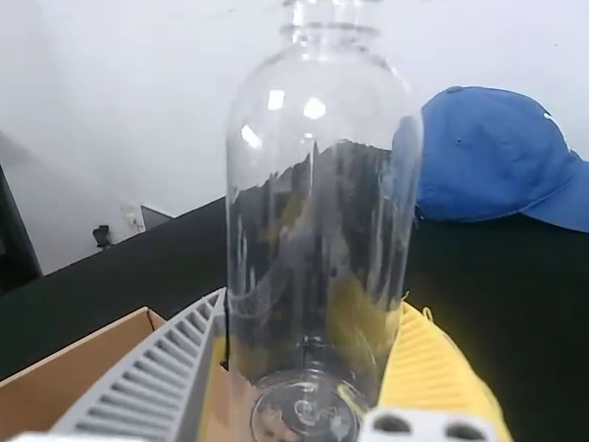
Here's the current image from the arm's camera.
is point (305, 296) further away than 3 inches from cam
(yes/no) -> Yes.
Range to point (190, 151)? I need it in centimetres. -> 110.3 centimetres.
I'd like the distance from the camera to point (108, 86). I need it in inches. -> 48.4 inches.
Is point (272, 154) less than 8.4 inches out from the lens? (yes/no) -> Yes.
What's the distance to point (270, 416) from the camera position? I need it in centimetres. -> 11.3 centimetres.
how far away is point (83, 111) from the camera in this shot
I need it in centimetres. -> 137.0 centimetres.
